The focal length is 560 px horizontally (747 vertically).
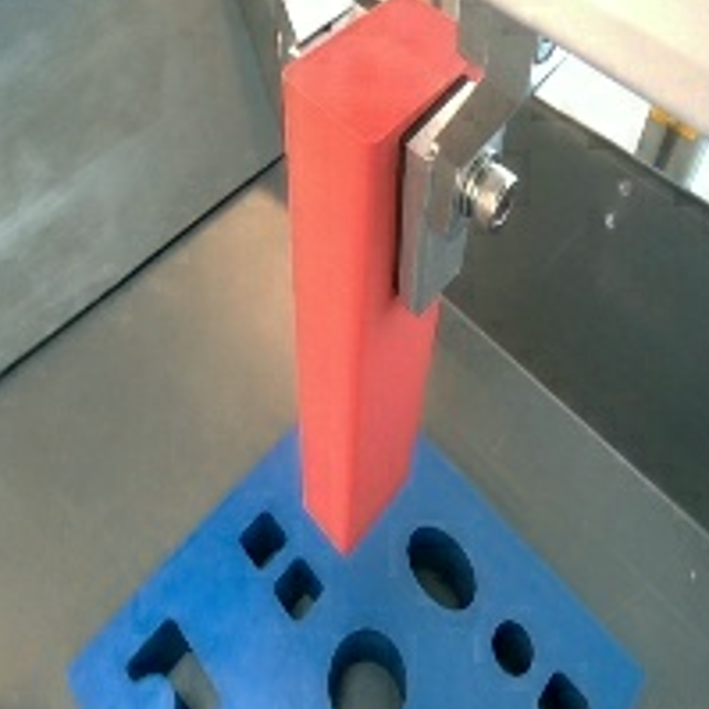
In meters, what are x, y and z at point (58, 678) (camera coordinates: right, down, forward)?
(-0.188, 0.155, 0.349)

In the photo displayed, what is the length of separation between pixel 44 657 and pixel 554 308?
0.40 metres

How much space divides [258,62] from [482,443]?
0.37m

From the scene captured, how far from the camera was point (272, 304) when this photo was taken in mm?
493

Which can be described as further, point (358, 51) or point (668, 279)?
point (668, 279)

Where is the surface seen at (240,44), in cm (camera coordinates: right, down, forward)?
(-11.6, -23.7, 56.2)

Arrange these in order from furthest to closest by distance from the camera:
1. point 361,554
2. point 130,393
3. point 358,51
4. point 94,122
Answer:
point 94,122 > point 130,393 > point 361,554 > point 358,51

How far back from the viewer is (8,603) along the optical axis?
371 mm

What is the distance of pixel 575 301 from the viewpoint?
41.1cm

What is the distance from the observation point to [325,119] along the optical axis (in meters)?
0.11

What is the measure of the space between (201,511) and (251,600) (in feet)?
0.32

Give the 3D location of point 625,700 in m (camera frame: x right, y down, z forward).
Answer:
(0.145, 0.138, 0.296)

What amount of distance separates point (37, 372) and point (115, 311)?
7.3 centimetres

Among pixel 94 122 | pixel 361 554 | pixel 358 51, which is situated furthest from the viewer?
pixel 94 122

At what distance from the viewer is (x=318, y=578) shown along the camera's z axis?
329mm

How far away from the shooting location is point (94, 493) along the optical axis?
409 millimetres

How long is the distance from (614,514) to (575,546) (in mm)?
38

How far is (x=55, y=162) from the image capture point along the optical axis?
47.6cm

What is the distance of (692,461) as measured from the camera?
1.262ft

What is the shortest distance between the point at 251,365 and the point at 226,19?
0.918ft

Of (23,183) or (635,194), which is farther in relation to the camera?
(23,183)

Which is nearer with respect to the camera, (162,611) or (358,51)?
(358,51)

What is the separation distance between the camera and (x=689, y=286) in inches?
13.87
